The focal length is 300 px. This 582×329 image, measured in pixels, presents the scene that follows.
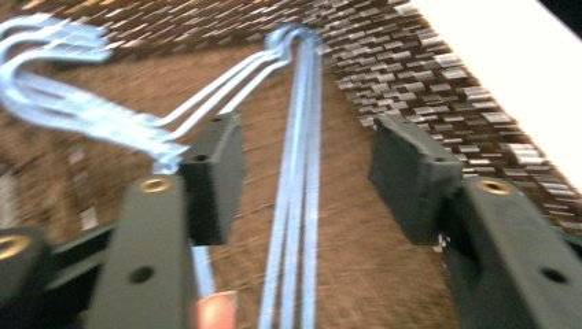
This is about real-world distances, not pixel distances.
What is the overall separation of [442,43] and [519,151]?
3.35 inches

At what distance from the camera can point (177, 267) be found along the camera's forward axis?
5.3 cm

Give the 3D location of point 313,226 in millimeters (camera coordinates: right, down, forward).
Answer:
(18, 49, 234)

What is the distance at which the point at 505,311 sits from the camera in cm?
5.1

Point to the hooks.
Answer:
(62, 103)

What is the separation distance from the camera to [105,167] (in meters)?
0.216

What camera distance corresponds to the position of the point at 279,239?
8.75 inches

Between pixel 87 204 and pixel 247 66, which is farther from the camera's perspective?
pixel 247 66

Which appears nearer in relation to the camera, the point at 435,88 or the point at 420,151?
the point at 420,151

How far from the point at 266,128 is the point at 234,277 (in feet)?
0.427

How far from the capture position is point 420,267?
239 mm

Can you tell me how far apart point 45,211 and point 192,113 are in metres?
0.134

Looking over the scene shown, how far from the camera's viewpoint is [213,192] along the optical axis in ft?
0.268

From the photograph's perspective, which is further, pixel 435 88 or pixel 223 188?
pixel 435 88

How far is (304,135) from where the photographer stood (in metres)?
0.276

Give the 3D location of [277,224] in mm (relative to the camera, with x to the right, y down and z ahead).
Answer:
(-10, 45, 228)

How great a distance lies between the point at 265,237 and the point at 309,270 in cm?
4.0

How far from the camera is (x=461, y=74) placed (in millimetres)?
194
